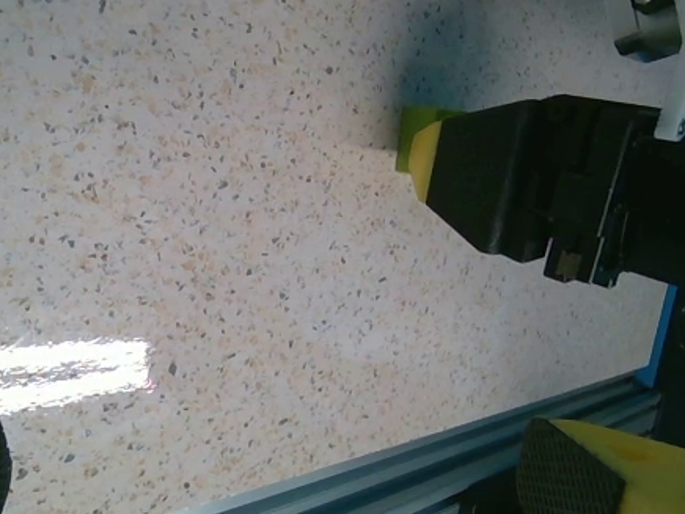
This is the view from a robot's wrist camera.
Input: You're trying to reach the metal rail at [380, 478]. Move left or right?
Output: Right.
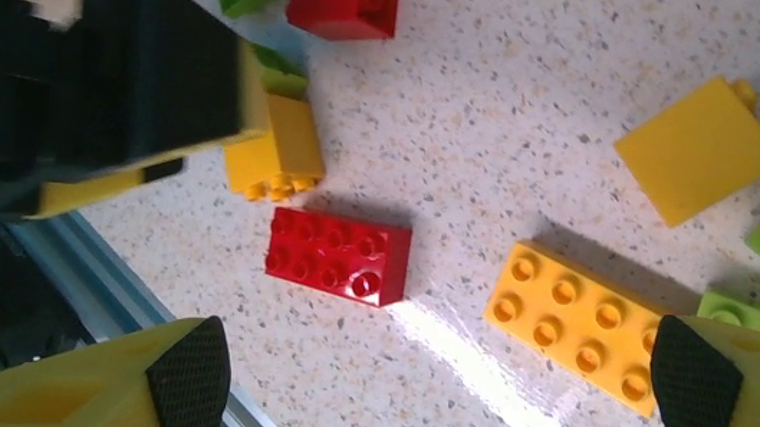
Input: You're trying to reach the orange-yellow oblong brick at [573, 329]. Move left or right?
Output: Right.
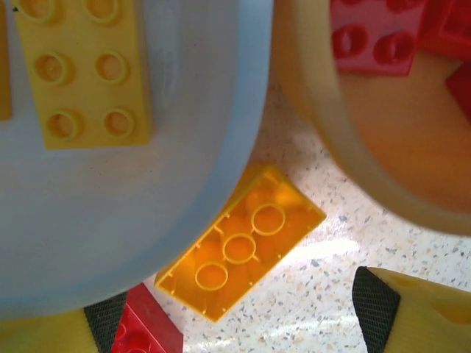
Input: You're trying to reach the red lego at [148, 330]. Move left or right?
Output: Left.
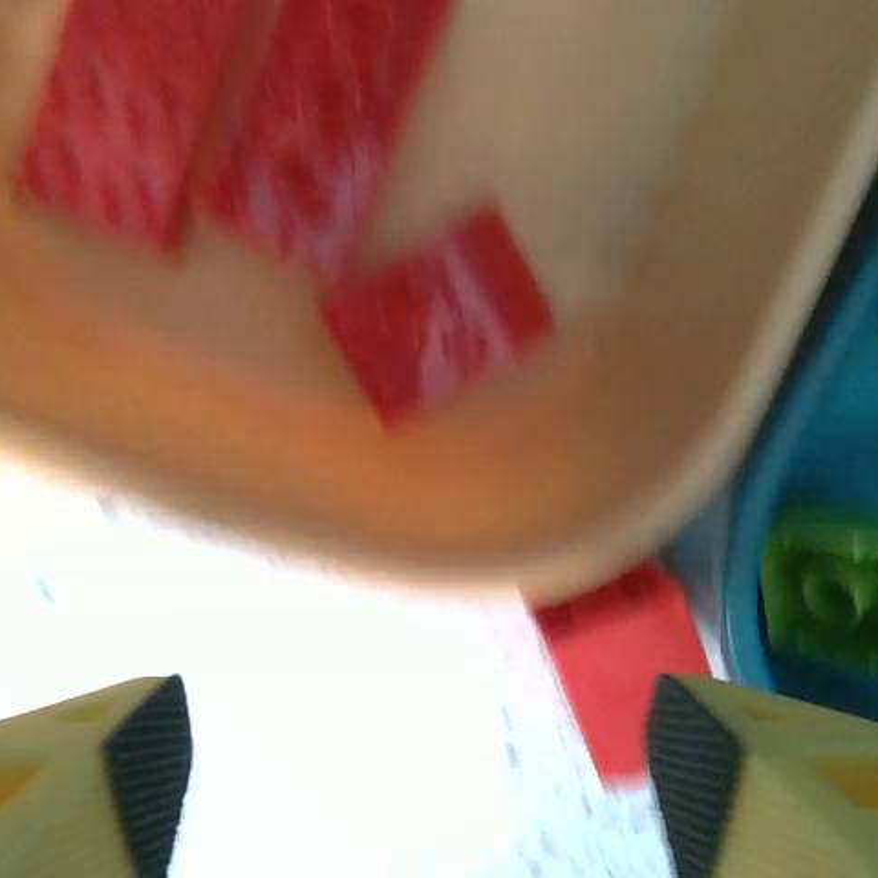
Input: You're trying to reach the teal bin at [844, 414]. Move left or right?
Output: Right.
